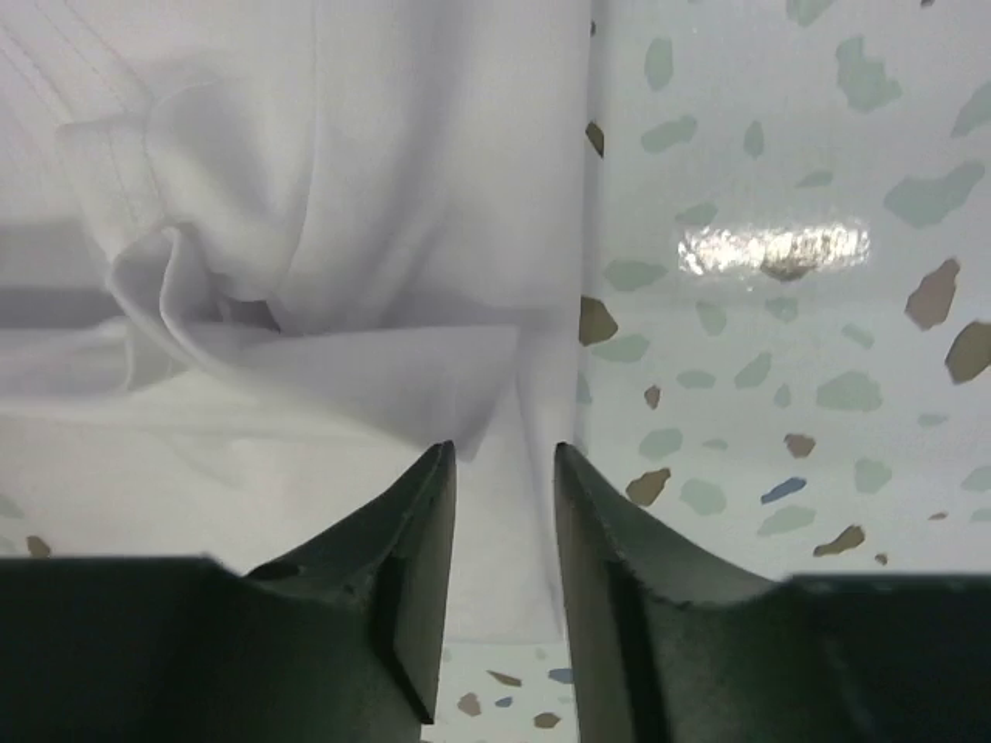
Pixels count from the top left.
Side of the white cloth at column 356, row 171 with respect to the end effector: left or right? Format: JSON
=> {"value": "left"}
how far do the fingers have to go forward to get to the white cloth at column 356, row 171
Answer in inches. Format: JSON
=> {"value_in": 2.9}
